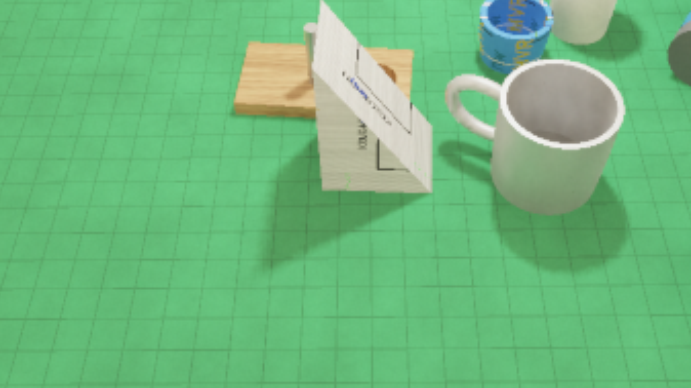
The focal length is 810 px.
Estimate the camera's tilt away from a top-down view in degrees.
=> approx. 37°
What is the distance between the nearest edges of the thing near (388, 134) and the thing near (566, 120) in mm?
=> approx. 23 mm
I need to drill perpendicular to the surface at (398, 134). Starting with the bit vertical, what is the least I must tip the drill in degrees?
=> approx. 57°
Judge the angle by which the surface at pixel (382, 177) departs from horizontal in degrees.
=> approx. 90°
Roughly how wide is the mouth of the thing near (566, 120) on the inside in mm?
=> approx. 68 mm
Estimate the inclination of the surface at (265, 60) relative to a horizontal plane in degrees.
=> approx. 0°
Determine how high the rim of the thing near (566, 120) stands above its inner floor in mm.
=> approx. 63 mm
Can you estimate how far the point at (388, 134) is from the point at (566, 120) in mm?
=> approx. 130 mm
